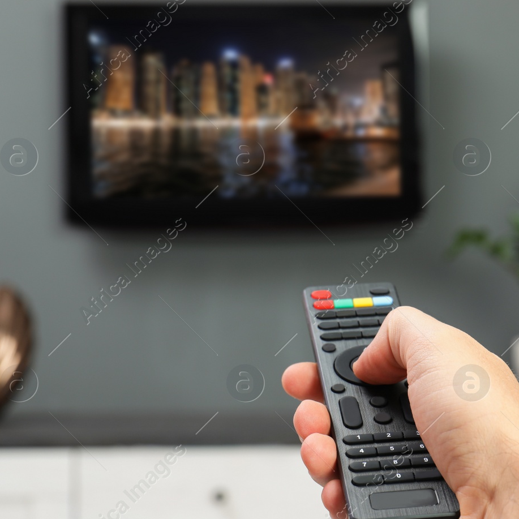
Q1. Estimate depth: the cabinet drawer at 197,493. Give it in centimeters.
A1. Somewhere near 145 cm.

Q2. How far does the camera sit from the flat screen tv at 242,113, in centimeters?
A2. Depth: 172 cm.

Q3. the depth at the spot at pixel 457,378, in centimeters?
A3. I'd say 92 cm.

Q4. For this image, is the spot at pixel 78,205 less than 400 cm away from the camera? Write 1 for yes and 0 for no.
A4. 1

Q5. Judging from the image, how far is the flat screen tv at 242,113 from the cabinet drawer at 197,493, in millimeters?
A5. The distance is about 781 mm.

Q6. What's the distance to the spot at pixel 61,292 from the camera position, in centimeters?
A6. It's 178 cm away.

